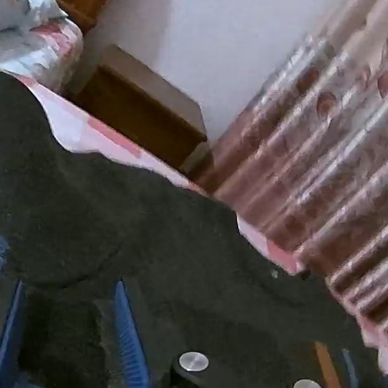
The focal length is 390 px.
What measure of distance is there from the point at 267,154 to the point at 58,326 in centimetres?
123.9

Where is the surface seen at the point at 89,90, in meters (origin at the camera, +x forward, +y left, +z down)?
(1.278, 0.352, -0.363)

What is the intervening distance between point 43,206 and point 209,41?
4.995ft

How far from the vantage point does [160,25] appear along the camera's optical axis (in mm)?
1510

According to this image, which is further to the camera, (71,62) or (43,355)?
(71,62)

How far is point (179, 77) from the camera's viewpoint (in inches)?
64.21

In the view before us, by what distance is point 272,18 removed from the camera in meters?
1.51

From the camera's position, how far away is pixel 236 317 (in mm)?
258

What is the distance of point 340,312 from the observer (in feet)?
1.31

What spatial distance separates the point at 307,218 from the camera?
1009 mm

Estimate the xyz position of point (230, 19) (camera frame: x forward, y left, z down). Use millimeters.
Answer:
(1513, -192, -716)

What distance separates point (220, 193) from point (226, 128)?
1.442ft

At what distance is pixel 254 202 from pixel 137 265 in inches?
41.70

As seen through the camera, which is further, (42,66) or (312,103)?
(312,103)

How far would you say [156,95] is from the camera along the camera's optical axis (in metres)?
1.36

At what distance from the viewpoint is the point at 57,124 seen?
11.48 inches
